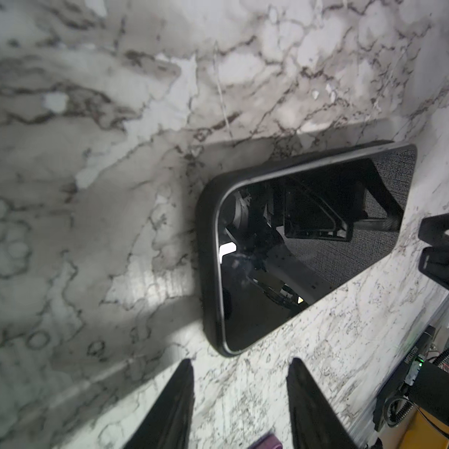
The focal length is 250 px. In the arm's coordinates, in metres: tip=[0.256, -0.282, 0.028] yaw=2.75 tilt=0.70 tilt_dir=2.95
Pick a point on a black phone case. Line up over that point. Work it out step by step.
Black phone case: pixel (205, 233)
Where the gripper would land: (220, 357)
Error right in the picture: about -0.003 m
Error up in the picture: about 0.050 m
Picture right, in the arm's axes = (cos(yaw), sin(yaw)) = (cos(2.75), sin(2.75)) = (-0.924, 0.382)
Picture up, in the arm's axes = (-sin(yaw), cos(yaw)) = (-0.382, -0.924)
Move = error right * picture right + error up * picture up = -0.003 * (-0.924, 0.382) + 0.050 * (-0.382, -0.924) = (-0.016, -0.047) m
Target = tip + move = (0.256, -0.282) + (-0.016, -0.047) = (0.240, -0.329) m
Length of the move = sqrt((-0.016)^2 + (-0.047)^2) = 0.050 m
Lined up to begin with (within 0.02 m)? 0.050 >= 0.02, so no
